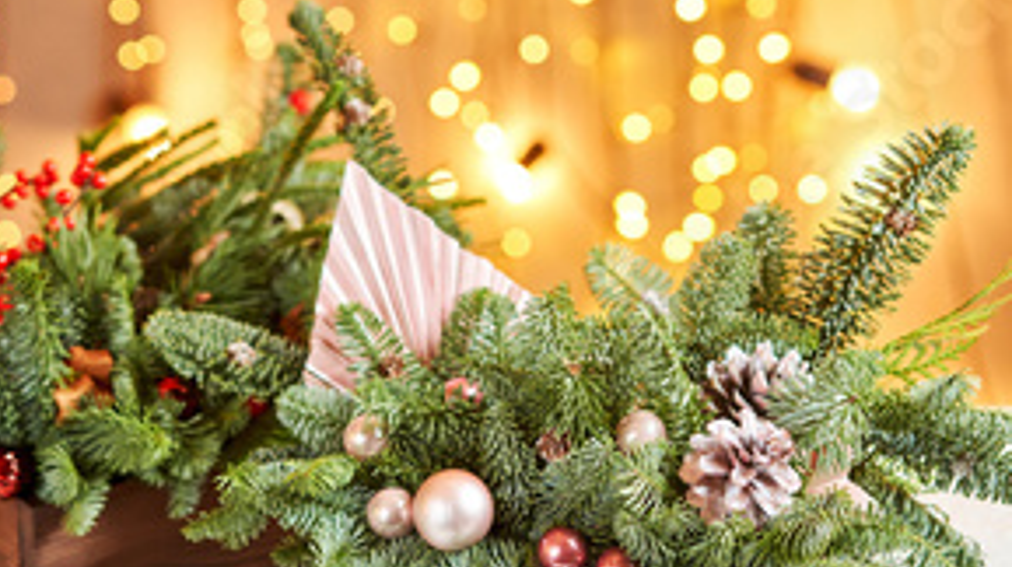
Are the camera and the pine cone located at column 740, row 470 separated by more than 200 cm? no
How far is the striped paper cone located at column 390, row 274 from where the picture was taken in centimetres? Just the number. 135
please estimate depth for the fir branch located at column 880, row 236
I need it in centimetres. Just the number. 130
Estimate the distance that separates the striped paper cone located at column 390, row 274 and the pine cone located at column 740, row 470. I need it in centimetres. Just the number. 24
What's the camera depth reading for the spot at pixel column 681, row 537 in centimetres? Just the number. 120
